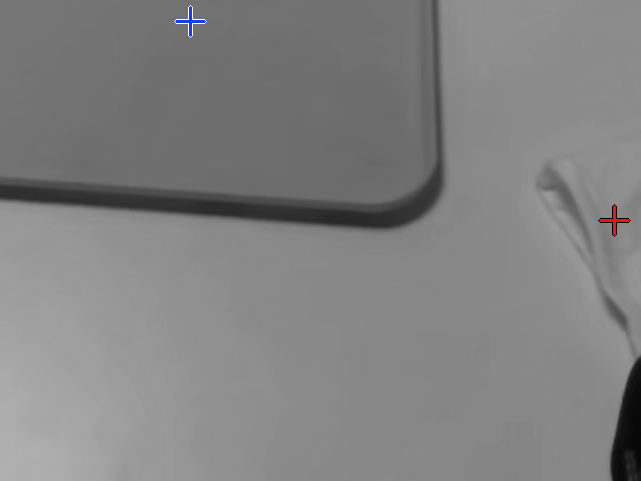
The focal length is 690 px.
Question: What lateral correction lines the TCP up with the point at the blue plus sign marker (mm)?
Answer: left by 16

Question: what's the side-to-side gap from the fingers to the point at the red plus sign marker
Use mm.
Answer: right by 167

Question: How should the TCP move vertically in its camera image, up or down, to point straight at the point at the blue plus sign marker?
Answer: up

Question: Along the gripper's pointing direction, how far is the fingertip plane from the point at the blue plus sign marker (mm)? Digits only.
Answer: 292

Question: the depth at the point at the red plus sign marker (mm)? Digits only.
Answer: 302

